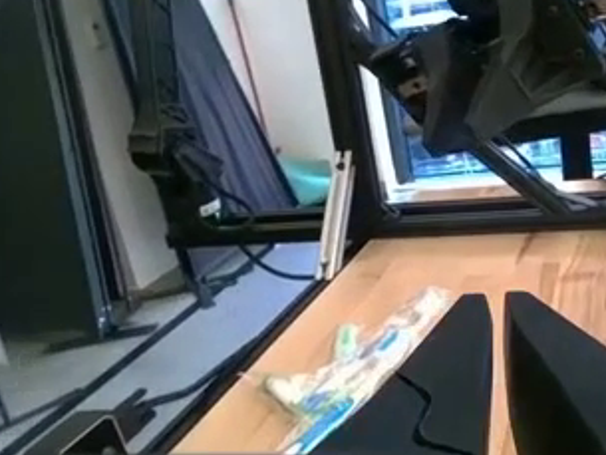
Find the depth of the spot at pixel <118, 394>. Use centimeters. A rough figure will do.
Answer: 229 centimeters
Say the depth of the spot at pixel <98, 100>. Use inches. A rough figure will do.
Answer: 115 inches
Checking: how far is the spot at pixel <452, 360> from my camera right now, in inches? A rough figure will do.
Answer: 3 inches
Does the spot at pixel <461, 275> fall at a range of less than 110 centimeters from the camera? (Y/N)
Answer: Y
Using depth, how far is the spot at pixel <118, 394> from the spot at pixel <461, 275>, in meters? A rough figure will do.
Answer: 1.91 meters
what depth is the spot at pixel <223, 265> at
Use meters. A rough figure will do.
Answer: 3.19 meters
